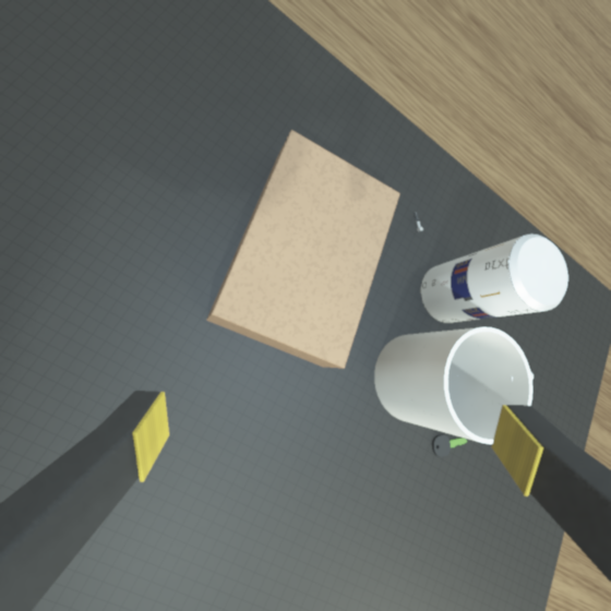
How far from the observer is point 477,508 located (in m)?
0.392

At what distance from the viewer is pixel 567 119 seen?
5.268 feet

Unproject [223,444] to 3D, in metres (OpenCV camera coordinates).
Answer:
(-0.071, 0.121, 0.312)

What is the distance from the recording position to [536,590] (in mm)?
404

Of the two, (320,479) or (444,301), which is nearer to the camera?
(320,479)

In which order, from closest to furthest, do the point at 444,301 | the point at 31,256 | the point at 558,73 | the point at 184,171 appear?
the point at 31,256
the point at 184,171
the point at 444,301
the point at 558,73

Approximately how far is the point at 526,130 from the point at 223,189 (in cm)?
165.0

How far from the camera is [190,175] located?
0.334 m

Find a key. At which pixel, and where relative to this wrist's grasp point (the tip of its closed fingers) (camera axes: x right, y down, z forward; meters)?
[445, 444], offset (0.142, 0.112, 0.271)

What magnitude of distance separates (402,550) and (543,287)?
28.2cm

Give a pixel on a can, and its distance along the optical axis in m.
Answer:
[496,282], 0.306 m

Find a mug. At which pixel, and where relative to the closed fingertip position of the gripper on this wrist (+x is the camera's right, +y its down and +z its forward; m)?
(471, 380), offset (0.159, 0.039, 0.249)

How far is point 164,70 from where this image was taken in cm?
33.8

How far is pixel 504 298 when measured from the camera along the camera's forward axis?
1.007 ft

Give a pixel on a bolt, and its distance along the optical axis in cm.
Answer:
(418,224), 41.1 cm

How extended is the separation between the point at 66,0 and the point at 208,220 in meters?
0.226

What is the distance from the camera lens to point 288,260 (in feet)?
0.993

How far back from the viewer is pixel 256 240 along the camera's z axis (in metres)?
0.296

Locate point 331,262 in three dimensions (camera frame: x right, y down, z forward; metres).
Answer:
(0.023, -0.038, 0.316)

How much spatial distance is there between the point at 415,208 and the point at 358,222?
122 millimetres

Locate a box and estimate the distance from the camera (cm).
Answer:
(307, 255), 30.9 cm

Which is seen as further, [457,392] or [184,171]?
[457,392]
